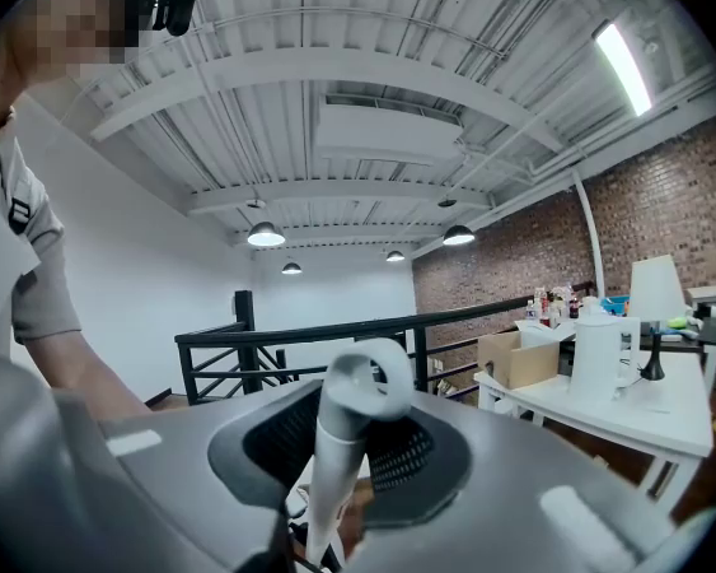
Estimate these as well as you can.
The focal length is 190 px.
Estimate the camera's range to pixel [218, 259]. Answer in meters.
Its depth is about 3.424 meters.

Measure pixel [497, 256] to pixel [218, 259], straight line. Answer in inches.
Best guess: 230.7 inches.

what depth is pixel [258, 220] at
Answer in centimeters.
The camera is 382.8 centimeters from pixel [258, 220].

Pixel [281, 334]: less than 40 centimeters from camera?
Nope.

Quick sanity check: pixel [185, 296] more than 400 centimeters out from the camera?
Nope.

